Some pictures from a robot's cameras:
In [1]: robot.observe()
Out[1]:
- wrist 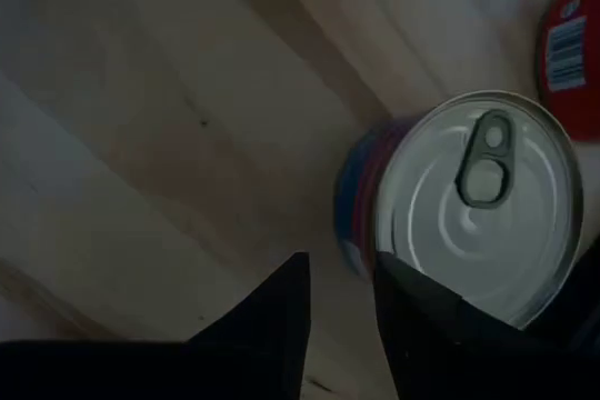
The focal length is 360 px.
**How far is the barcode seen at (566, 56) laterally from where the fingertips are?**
Right: 9.8 cm.

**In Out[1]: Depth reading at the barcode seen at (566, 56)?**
15.0 cm.

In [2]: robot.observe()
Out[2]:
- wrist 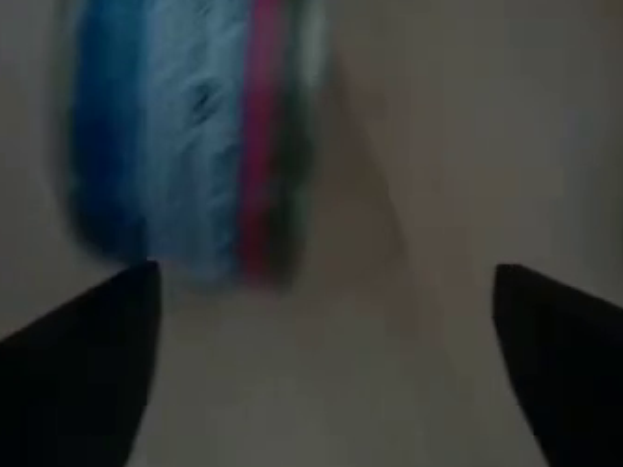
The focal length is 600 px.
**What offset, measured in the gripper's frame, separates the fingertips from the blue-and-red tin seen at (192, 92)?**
Left: 2.3 cm; up: 3.5 cm; back: 0.2 cm.

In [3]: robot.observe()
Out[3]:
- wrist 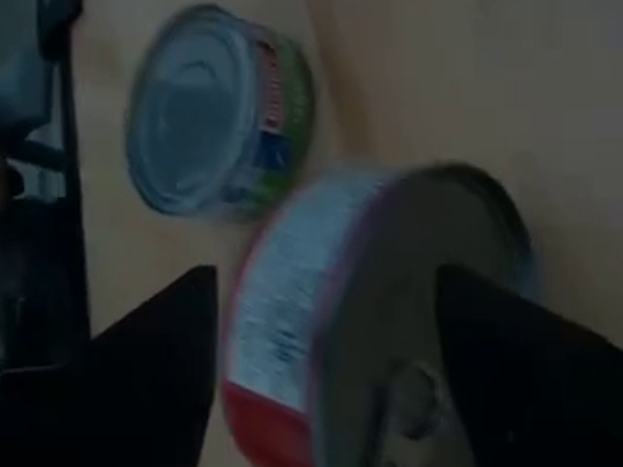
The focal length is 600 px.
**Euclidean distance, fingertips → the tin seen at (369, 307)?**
1.1 cm.

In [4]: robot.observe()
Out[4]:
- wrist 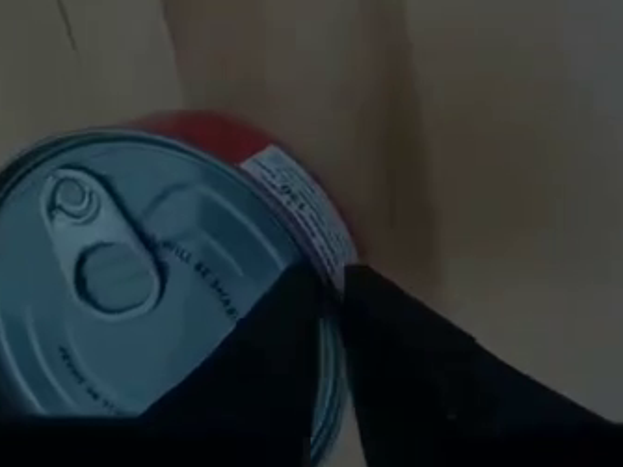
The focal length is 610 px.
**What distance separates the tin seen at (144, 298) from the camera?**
11.9 cm.

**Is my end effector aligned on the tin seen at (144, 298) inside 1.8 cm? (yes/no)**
No.

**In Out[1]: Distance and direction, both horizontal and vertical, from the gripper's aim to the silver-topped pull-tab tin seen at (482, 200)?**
Right: 4.6 cm; up: 1.6 cm.

